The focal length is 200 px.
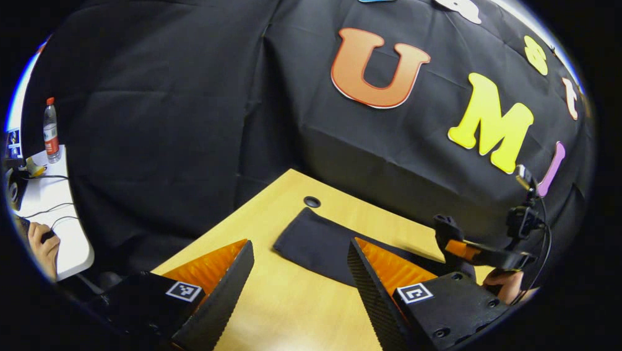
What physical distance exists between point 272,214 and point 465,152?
0.633 meters

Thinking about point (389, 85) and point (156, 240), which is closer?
point (389, 85)

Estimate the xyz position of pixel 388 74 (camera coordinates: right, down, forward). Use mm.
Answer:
(248, -354, 512)

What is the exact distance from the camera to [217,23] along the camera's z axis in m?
0.387

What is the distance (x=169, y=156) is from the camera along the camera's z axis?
0.539 metres

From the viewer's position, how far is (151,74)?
0.364 meters

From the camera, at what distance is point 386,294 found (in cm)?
7.8

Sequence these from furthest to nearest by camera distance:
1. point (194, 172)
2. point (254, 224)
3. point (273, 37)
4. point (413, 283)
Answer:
1. point (194, 172)
2. point (273, 37)
3. point (254, 224)
4. point (413, 283)

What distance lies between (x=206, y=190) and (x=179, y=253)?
0.450m

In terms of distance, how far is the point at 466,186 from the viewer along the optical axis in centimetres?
53.2

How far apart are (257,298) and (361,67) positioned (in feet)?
2.351

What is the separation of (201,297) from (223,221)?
354 millimetres

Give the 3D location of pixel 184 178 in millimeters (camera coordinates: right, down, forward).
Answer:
(-452, 18, 608)

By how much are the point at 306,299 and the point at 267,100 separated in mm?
663

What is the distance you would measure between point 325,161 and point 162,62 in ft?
2.148

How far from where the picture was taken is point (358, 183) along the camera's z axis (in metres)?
0.663

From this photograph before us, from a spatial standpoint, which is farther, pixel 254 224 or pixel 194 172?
pixel 194 172

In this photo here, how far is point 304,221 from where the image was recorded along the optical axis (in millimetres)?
467

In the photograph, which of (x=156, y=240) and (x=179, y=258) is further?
(x=156, y=240)

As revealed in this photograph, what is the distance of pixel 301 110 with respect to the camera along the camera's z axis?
2.015 ft

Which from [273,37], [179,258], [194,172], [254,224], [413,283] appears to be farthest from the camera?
[194,172]

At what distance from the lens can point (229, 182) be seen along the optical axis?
72.9 centimetres

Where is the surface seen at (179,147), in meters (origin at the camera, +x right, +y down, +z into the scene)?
(-0.436, -0.100, 0.546)
